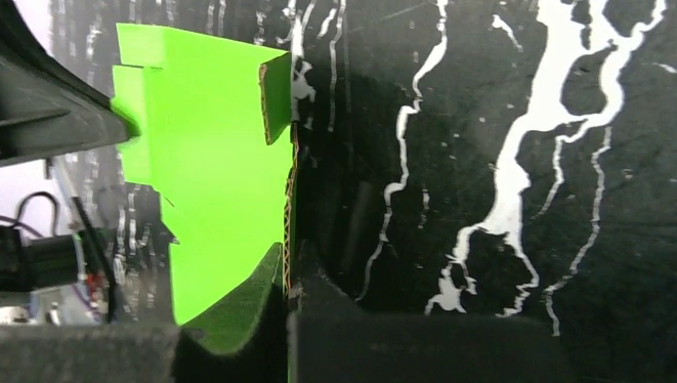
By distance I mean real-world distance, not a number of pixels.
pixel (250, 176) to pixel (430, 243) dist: 8.9 centimetres.
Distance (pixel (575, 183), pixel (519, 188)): 1.3 centimetres.
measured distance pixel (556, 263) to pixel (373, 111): 7.1 centimetres.
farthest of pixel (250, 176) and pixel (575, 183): Pixel (250, 176).
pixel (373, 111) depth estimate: 14.7 centimetres.
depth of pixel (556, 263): 10.6 centimetres.
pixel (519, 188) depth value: 11.1 centimetres.
